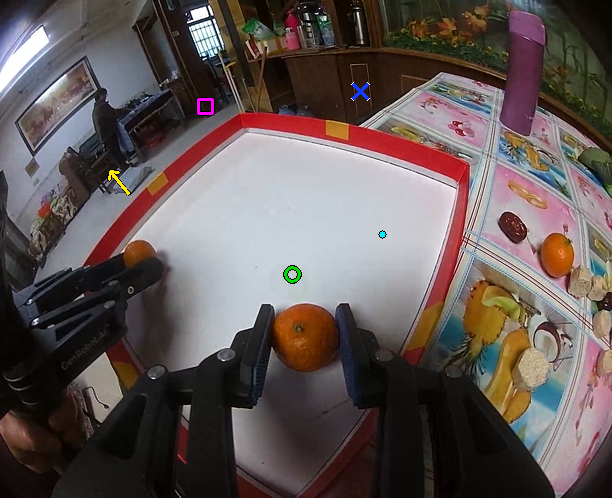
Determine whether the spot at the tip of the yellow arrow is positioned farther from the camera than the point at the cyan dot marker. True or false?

True.

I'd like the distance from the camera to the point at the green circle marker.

Approximately 0.15 m.

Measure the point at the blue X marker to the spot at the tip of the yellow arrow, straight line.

Approximately 3.72 m.

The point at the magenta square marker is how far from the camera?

Approximately 2.86 m.

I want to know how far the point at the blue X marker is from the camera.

Approximately 1.15 m.

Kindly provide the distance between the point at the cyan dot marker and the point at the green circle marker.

Approximately 0.07 m.

